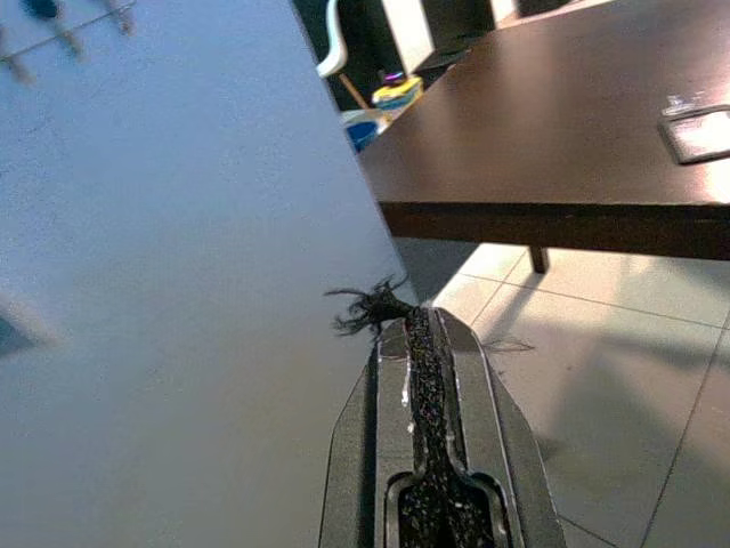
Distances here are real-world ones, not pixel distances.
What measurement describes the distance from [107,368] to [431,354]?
1.378ft

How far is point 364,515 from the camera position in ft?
0.211

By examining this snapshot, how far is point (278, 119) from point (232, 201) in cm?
10.5

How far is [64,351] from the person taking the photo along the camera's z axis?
1.286 feet

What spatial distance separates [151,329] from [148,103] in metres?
0.206

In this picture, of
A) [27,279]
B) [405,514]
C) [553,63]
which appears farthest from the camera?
[553,63]

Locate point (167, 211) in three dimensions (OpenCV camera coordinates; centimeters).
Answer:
(-19.1, -5.7, 43.7)

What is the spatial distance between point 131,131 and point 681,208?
0.480 metres

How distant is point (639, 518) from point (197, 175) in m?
0.894

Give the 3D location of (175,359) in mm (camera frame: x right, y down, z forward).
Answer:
(-193, 86, 460)

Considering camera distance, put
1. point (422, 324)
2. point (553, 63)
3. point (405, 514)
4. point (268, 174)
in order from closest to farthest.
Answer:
point (405, 514) → point (422, 324) → point (268, 174) → point (553, 63)

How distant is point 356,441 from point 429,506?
0.049 ft

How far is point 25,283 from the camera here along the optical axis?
0.367 meters

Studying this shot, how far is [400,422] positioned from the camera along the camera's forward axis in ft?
0.245

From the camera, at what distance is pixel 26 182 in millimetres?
359

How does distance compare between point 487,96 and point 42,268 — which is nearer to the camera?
point 42,268

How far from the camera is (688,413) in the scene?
0.903 m

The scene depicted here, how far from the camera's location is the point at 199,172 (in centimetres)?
45.3

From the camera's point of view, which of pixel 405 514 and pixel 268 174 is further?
pixel 268 174

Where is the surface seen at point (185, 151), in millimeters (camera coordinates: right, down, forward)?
(-176, -115, 441)

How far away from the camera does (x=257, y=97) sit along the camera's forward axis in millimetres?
482

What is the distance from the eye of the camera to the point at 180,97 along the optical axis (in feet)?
1.406
